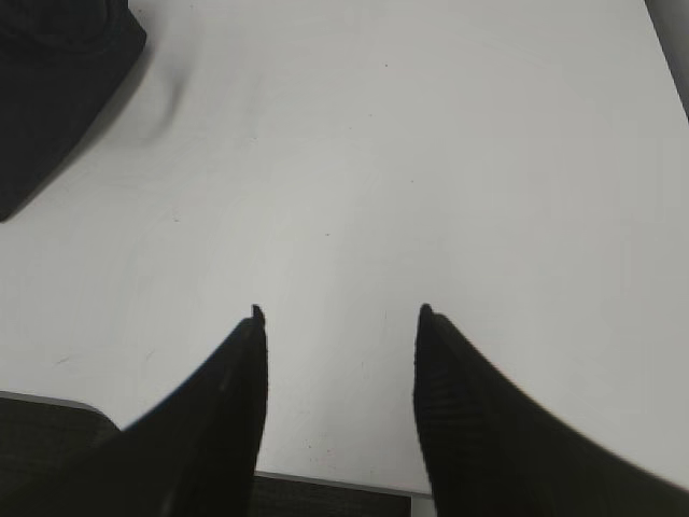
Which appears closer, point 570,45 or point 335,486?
point 335,486

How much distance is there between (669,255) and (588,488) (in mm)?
413

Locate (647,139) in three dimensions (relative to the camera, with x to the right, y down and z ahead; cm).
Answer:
(27.1, -9.0, 48.0)

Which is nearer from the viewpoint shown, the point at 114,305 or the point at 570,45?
the point at 114,305

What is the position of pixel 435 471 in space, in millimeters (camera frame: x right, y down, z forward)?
(17, 46, 104)

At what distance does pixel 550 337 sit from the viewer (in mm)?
367

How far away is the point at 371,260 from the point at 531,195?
14.9cm

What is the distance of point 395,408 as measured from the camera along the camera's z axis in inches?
13.21

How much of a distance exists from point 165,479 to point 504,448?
0.043 meters

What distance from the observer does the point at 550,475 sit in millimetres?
63

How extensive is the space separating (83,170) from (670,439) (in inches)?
18.25

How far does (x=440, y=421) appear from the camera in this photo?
0.322ft

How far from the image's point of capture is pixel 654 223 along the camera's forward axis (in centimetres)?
42.6

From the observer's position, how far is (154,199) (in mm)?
418

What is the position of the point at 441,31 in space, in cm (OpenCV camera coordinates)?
(10.0, -21.8, 55.9)

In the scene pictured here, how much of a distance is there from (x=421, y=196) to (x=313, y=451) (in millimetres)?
214

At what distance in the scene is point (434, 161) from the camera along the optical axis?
455 millimetres

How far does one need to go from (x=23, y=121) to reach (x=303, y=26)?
287 mm

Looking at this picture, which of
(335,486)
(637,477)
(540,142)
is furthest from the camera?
(540,142)

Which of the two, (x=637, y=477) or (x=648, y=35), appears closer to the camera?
(x=637, y=477)

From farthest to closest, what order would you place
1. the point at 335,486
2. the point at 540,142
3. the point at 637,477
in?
the point at 540,142 → the point at 335,486 → the point at 637,477

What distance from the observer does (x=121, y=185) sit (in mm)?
425

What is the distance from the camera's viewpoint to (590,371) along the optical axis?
1.164ft
